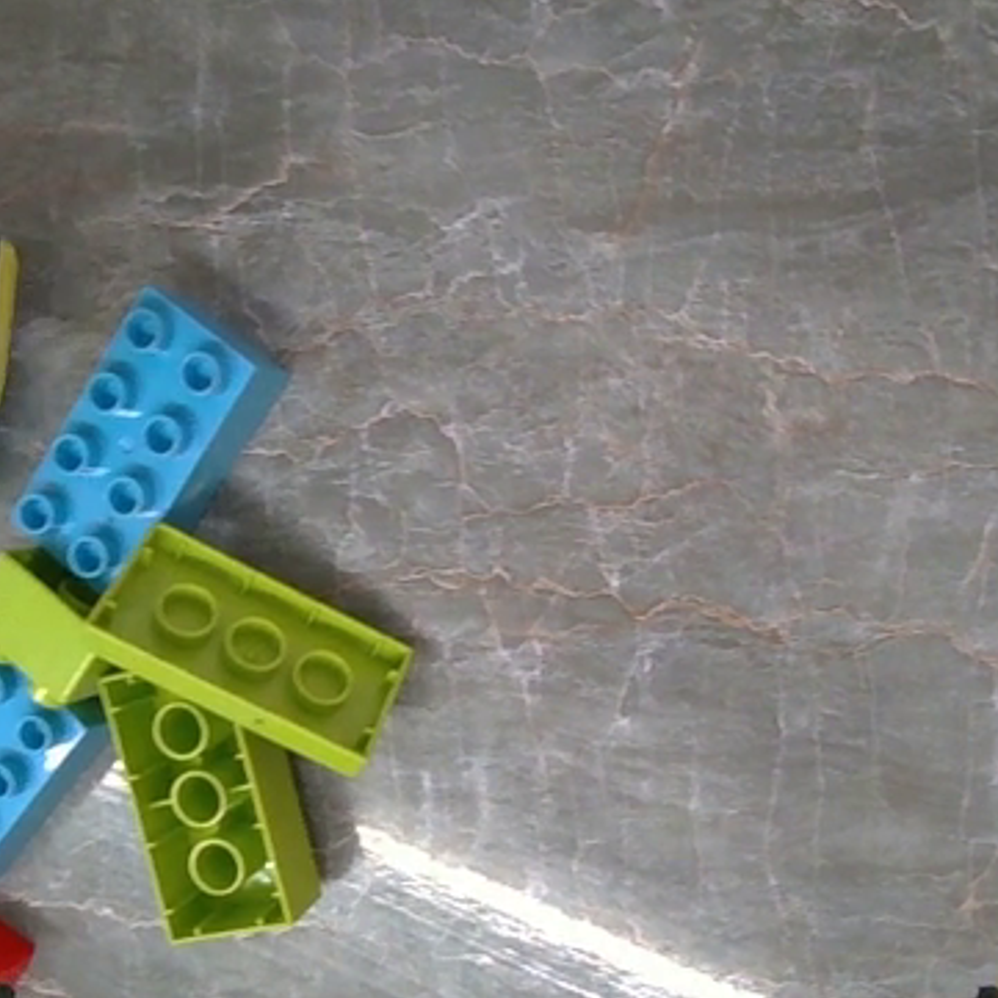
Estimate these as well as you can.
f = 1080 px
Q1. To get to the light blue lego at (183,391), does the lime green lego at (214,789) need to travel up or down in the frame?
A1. up

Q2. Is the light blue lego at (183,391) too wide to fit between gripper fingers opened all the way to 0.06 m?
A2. No

